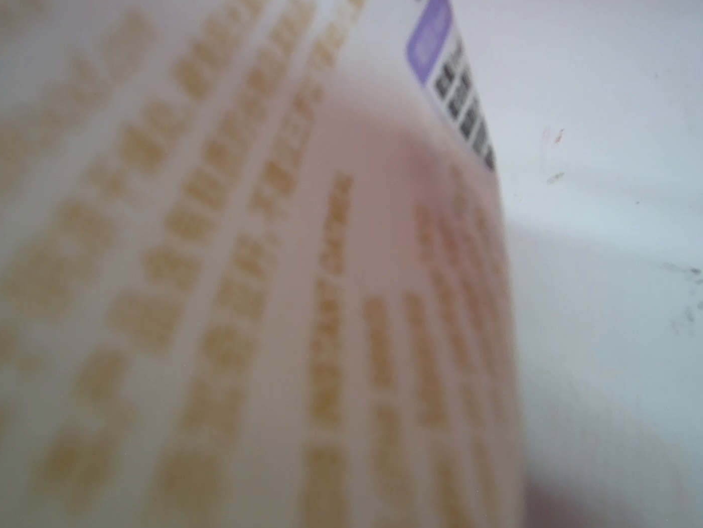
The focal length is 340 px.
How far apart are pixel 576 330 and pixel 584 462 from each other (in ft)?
0.129

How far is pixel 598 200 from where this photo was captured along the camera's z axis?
15.4 centimetres

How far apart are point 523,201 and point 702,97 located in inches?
4.63

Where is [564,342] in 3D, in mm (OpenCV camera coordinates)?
(74, 25, 127)

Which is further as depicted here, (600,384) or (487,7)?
(487,7)

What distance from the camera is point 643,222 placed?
14.8 centimetres

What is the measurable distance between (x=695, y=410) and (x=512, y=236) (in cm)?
7.3

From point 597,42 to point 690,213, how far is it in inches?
4.74

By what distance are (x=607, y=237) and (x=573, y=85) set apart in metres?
0.095

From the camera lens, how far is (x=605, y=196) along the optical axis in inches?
6.09

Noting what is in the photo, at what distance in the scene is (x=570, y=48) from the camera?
207 mm

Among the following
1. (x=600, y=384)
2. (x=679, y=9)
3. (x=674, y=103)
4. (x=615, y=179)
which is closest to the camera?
(x=600, y=384)

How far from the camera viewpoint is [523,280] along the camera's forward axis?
138 mm

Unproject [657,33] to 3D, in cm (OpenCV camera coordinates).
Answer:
(18.3, -13.0, 21.0)

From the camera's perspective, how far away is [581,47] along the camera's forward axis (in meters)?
0.206

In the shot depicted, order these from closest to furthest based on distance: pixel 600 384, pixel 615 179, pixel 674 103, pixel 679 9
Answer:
pixel 600 384, pixel 615 179, pixel 674 103, pixel 679 9

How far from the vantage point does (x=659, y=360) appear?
123 mm

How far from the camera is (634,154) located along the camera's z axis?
165mm

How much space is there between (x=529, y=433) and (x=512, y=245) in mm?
65

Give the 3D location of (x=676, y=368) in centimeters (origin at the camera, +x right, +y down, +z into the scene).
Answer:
(10.6, 3.2, 12.2)

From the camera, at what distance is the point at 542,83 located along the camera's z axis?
0.629ft

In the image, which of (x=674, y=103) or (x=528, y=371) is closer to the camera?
(x=528, y=371)

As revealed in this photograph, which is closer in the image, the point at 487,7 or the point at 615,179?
the point at 615,179
